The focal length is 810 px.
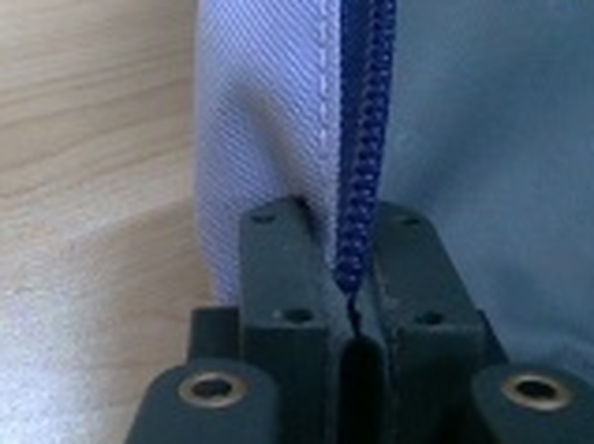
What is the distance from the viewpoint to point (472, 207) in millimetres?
208

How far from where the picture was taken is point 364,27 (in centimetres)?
10.6

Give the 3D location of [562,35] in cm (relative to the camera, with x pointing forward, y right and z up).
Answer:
(24.3, 7.7, 5.4)

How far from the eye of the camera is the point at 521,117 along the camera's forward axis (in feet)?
0.739

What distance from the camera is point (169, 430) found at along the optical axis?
6.9 cm

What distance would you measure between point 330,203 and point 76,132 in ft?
0.374

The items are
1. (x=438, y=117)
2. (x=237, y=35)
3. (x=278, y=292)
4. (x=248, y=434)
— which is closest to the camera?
(x=248, y=434)

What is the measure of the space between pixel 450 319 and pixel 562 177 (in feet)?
0.487

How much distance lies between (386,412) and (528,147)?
15.2 centimetres

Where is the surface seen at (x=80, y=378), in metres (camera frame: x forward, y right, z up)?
(0.171, -0.047, -0.034)

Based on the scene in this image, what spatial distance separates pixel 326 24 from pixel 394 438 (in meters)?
0.053

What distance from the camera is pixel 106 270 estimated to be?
0.608 feet

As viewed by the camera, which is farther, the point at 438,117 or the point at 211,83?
the point at 438,117

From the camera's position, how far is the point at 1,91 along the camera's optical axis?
0.655 feet

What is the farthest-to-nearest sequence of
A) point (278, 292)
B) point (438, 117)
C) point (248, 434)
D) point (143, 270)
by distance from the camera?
point (438, 117) > point (143, 270) > point (278, 292) > point (248, 434)

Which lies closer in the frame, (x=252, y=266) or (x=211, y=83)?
(x=252, y=266)

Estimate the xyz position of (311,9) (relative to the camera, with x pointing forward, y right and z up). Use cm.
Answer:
(10.7, 0.2, 2.7)

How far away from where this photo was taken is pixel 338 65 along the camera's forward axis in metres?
0.104

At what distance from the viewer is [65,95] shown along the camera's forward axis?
0.205 meters

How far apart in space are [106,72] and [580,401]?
0.167 m

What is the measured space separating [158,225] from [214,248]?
0.185 feet

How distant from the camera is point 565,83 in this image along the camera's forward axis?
0.236 m
